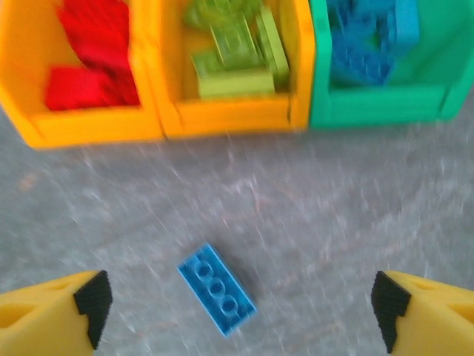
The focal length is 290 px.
Would the right arm have the shorter reach to the green bin near <384, 110>, if arms stood at the photo's left and right edges? Yes.
Which way should I slide the picture under the crop box to centre the green bin near <384, 110>, right or left? Left.
